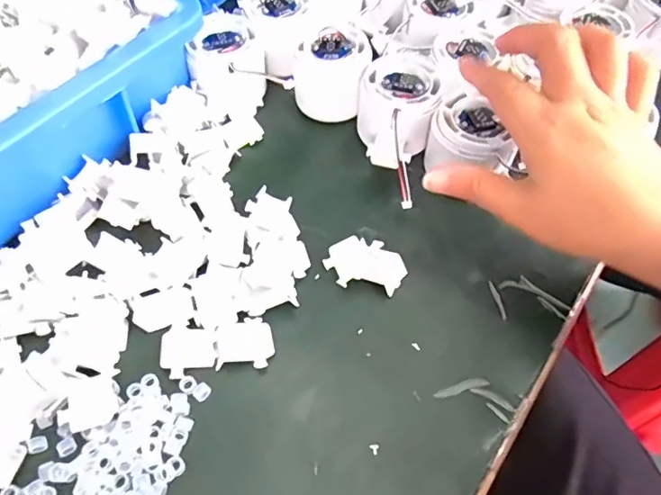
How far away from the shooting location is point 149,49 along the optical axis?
328mm

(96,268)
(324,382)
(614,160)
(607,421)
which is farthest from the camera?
(607,421)

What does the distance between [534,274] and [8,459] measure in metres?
0.31

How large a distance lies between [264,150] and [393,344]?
0.651 feet

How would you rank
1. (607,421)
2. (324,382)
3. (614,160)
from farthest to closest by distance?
(607,421) > (324,382) > (614,160)

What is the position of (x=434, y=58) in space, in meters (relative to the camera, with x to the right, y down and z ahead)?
(0.075, -0.137, 0.373)

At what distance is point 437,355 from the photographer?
29.9 cm

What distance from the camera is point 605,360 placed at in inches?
36.01

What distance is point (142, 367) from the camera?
292 millimetres

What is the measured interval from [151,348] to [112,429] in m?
0.05

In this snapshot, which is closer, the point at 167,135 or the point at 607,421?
the point at 167,135

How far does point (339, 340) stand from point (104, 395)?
131mm

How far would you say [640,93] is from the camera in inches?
10.98

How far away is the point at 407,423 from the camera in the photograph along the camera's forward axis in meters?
0.28

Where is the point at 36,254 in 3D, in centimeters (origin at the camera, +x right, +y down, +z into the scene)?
(-17.9, 0.4, 31.5)

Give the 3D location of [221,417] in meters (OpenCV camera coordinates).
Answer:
(-0.058, 0.091, 0.276)

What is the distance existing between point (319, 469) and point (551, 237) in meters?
0.17

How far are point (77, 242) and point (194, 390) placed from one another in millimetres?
124

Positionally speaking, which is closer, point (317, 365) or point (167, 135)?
point (317, 365)

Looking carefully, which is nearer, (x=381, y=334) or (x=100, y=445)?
(x=100, y=445)

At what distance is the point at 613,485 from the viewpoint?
0.40m

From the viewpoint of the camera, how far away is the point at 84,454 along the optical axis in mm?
259

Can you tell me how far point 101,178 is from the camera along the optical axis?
33.6 centimetres
